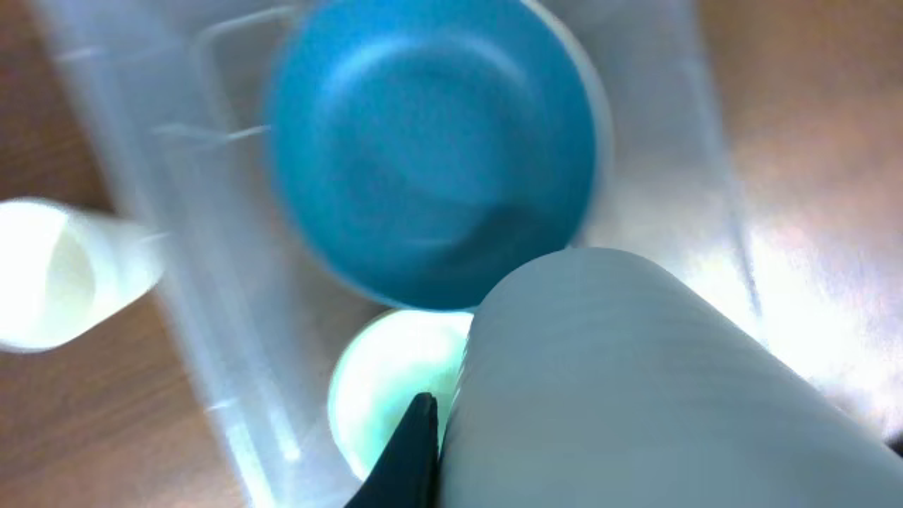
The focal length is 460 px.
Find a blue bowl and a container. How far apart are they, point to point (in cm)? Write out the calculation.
Blue bowl: pixel (433, 147), depth ≈ 31.9 cm
Container: pixel (164, 61), depth ≈ 31.6 cm
Difference in the image plane ≈ 19.7 cm
Depth difference = 31.9 − 31.6 = 0.3 cm
Distance = √(difference in the image plane² + depth difference²) = √(19.7² + 0.3²) = 19.7 cm
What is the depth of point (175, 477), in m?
0.338
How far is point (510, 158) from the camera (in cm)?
32.0
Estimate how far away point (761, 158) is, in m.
0.382
